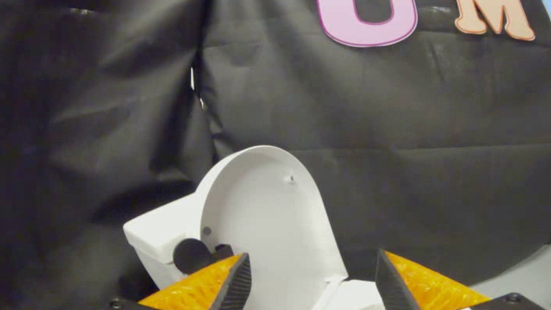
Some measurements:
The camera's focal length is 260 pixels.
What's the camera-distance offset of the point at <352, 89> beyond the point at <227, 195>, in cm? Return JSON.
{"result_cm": 28.1}
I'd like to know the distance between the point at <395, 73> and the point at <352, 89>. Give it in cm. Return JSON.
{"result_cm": 12.5}
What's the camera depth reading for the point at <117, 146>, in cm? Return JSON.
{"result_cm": 45.2}
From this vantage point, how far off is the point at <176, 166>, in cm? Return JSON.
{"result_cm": 59.6}
